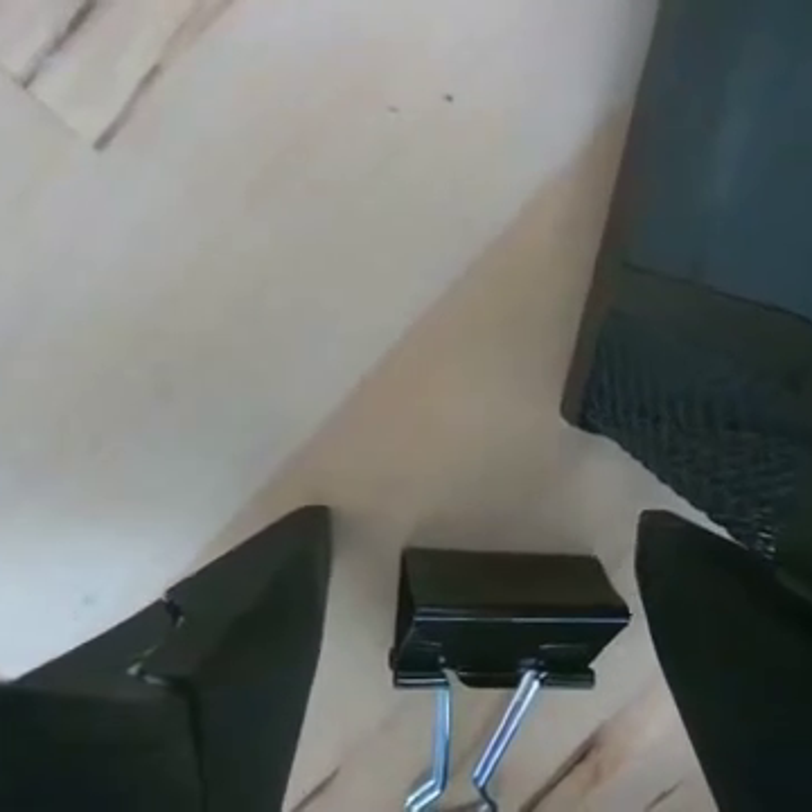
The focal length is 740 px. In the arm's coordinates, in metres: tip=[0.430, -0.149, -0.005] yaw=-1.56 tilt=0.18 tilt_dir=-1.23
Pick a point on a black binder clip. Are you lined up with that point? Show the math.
Black binder clip: pixel (510, 616)
Where the gripper would land: (476, 520)
Offset right in the picture ~ 0.002 m
Offset up in the picture ~ -0.008 m
Picture right, in the arm's axes = (cos(yaw), sin(yaw)) = (cos(-1.56), sin(-1.56)) = (0.011, -1.000)
Picture up, in the arm's axes = (-sin(yaw), cos(yaw)) = (1.000, 0.011)
Move = offset right * picture right + offset up * picture up = 0.002 * (0.011, -1.000) + (-0.008) * (1.000, 0.011) = (-0.008, -0.002) m
New position = tip + move = (0.430, -0.149) + (-0.008, -0.002) = (0.422, -0.151) m
Distance to move = sqrt((-0.008)**2 + (-0.002)**2) = 0.008 m
Lined up (within 0.02 m)? 0.008 < 0.02, so yes
